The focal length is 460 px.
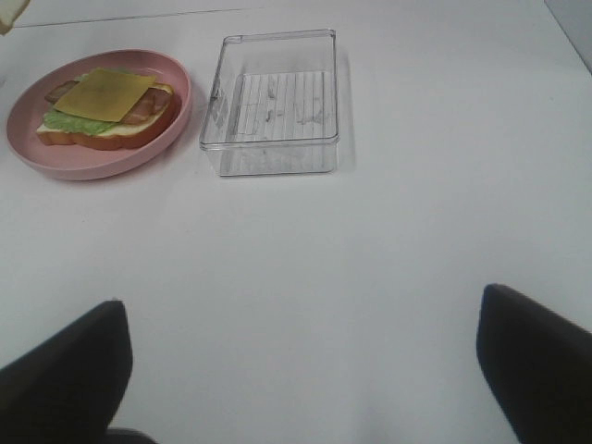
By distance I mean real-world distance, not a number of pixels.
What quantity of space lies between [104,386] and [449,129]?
440mm

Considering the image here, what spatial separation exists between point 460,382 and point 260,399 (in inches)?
5.44

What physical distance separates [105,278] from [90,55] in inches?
12.51

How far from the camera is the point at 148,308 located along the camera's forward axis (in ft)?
1.25

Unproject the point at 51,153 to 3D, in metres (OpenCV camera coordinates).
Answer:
(-0.266, -0.057, 0.508)

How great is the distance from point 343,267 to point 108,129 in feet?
0.95

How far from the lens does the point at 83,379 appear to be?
96mm

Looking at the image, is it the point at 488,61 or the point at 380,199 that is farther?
the point at 488,61

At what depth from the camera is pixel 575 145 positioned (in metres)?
0.45

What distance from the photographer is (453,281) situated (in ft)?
1.21

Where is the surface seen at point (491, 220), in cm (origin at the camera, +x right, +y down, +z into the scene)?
(16.8, 1.3, 40.1)

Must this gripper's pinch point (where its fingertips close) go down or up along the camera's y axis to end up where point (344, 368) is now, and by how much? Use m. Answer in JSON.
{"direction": "down", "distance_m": 0.085}

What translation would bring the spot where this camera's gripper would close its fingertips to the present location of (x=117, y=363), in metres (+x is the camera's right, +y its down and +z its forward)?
(-0.043, 0.006, -0.010)

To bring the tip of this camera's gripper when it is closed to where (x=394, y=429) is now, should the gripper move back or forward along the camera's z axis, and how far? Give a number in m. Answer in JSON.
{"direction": "forward", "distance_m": 0.184}

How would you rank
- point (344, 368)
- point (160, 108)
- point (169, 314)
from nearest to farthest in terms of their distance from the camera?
point (344, 368) < point (169, 314) < point (160, 108)

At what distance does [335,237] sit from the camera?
0.41 m

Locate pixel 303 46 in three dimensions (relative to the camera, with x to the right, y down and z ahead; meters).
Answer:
(0.009, -0.190, 0.555)

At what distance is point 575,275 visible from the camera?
1.186 feet

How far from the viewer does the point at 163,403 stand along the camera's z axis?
0.33 meters

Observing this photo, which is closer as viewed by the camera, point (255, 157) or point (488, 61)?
point (255, 157)

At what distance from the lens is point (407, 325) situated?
34.9 cm

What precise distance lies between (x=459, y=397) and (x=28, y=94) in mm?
547

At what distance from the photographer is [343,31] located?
61.1cm

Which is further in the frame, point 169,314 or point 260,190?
point 260,190

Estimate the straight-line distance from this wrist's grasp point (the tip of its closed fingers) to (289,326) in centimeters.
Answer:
24.5

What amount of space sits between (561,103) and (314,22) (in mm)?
322

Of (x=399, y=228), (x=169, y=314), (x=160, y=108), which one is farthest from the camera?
(x=160, y=108)
